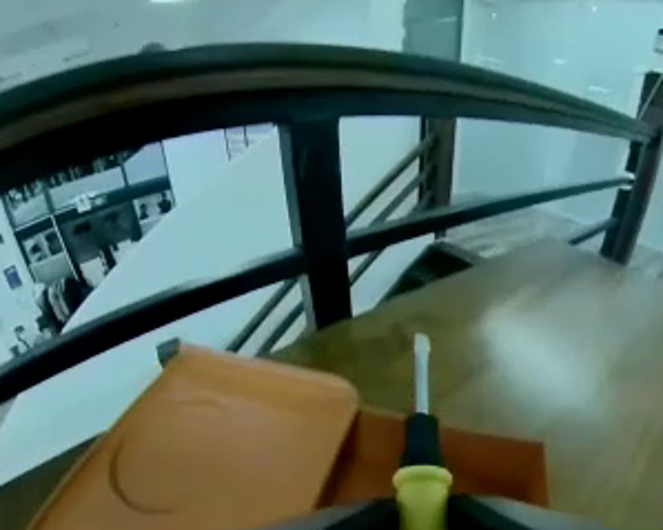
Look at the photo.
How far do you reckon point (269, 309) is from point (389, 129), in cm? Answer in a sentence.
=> In the real scene, point (269, 309) and point (389, 129) are separated by 131 centimeters, point to point.
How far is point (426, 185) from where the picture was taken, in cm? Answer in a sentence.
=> In this image, the depth of point (426, 185) is roughly 229 centimeters.
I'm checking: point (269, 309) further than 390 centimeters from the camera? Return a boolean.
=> False
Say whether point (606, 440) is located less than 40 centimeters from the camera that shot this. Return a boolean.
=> True
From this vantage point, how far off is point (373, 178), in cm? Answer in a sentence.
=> Measured from the camera, point (373, 178) is 214 centimeters away.
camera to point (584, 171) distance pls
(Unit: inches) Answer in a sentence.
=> Seen from the camera, point (584, 171) lies at a depth of 106 inches.
